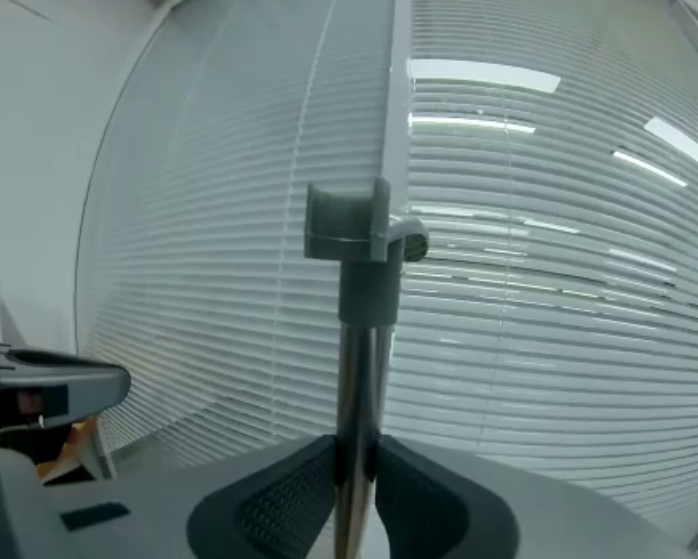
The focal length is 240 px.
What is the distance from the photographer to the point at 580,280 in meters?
0.237

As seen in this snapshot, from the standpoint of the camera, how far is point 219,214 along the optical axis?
1.306 feet

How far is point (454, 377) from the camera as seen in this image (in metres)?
0.268

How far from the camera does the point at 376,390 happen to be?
0.282ft

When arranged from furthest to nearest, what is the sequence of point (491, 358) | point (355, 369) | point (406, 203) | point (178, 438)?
point (178, 438)
point (406, 203)
point (491, 358)
point (355, 369)

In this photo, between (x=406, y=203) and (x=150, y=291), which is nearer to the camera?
(x=406, y=203)

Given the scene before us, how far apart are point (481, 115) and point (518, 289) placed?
24.8 centimetres

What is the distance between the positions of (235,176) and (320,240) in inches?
15.81

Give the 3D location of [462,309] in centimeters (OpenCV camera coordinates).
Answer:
(13.9, 3.3, 27.7)

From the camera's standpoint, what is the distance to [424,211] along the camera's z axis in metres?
0.302

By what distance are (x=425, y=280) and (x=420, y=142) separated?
19.0 centimetres

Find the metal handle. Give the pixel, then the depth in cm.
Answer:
[353, 385], 8.6 cm

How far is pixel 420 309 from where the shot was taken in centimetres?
29.0

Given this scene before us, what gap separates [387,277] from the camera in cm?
8.7

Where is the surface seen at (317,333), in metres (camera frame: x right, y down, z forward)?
(-0.045, 0.073, 0.327)

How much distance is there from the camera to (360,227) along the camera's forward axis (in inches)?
3.19

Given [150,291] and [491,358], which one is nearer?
[491,358]

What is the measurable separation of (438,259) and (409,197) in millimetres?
90
